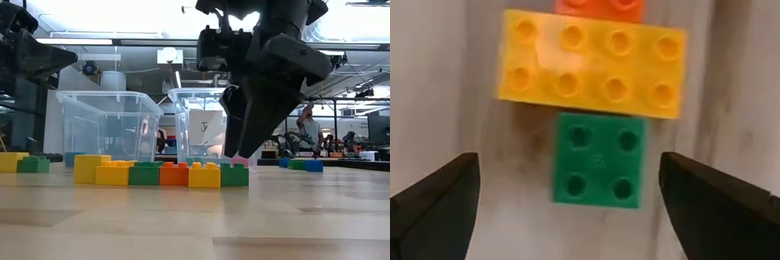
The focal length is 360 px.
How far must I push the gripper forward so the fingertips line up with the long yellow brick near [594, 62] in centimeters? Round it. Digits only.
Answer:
2
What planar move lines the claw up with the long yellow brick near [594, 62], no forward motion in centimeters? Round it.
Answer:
right: 1; up: 3
